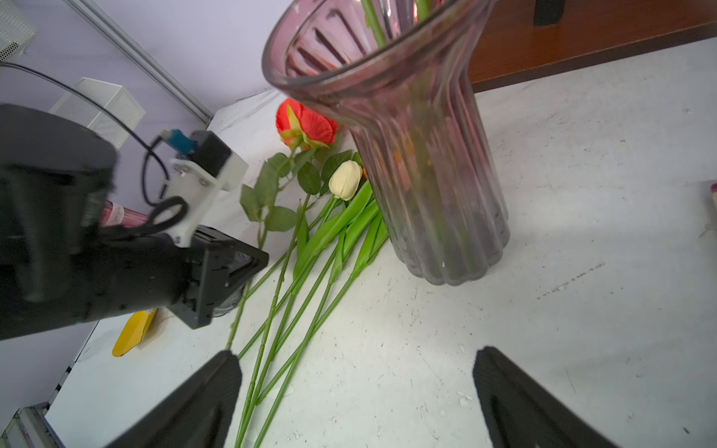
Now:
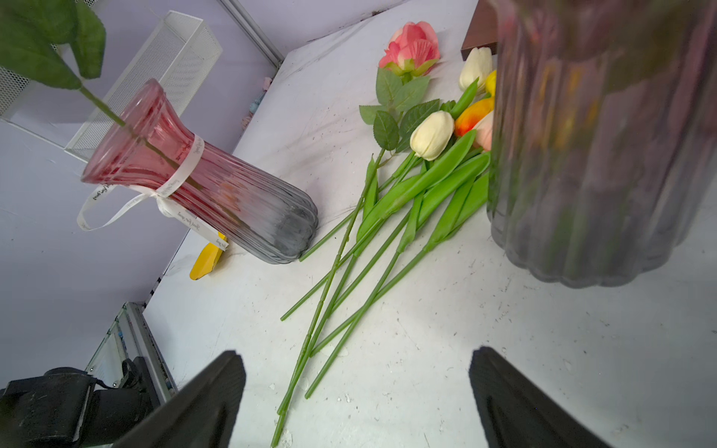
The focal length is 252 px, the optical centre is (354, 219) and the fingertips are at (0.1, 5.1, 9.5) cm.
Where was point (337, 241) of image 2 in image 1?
[273, 283]
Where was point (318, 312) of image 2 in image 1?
[260, 357]
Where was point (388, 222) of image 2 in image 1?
[320, 258]
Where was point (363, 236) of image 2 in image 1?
[299, 274]
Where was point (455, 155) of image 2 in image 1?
[364, 194]
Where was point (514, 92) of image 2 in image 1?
[376, 158]
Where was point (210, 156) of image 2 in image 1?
[132, 223]
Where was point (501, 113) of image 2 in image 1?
[372, 172]
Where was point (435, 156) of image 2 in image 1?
[350, 196]
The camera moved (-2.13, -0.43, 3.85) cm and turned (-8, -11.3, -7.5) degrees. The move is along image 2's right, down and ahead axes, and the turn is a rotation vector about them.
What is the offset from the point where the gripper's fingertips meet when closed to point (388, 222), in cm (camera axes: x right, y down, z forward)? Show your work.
Same point in image 1: (320, 258)
Lens distortion: small
With the camera's turn undone = (320, 258) rotated by (8, 11.3, 7.5) degrees = (368, 221)
Disparity in x = 368 - 388 = -20 px
Pixels from centre = 368 - 354 = 14 px
Depth = (focal length * move right - pixels from centre * move ahead) / disparity = (252 * (-2.13) - 14 * 3.85) / (-20) = (-536.76 - 53.9) / (-20) = -590.66 / (-20) = 29.5 cm
Right of the camera = (x - centre x) * depth / focal length = (388 - 354) * 29.5 / 252 = 4.0 cm
Down from the camera = (y - centre y) * depth / focal length = (222 - 219) * 29.5 / 252 = 0.4 cm
Offset = (right, down, depth) - fingertips = (4.0, 0.4, 29.5) - (0.1, 5.1, 9.5) = (3.9, -4.7, 20.0) cm
Would closing now pinch that exact spot? no
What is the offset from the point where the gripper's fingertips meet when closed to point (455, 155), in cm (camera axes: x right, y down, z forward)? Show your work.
Same point in image 1: (364, 194)
Lens distortion: small
With the camera's turn undone = (364, 194) rotated by (8, 11.3, 7.5) degrees = (421, 161)
Disparity in x = 421 - 455 = -34 px
Pixels from centre = 421 - 354 = 67 px
Depth = (focal length * move right - pixels from centre * move ahead) / disparity = (252 * (-2.13) - 67 * 3.85) / (-34) = (-536.76 - 257.95) / (-34) = -794.71 / (-34) = 23.4 cm
Right of the camera ≈ 9.4 cm
Down from the camera ≈ -5.6 cm
Offset = (right, down, depth) - fingertips = (9.4, -5.6, 23.4) - (0.1, 5.1, 9.5) = (9.3, -10.7, 13.9) cm
Would closing now pinch that exact spot? no
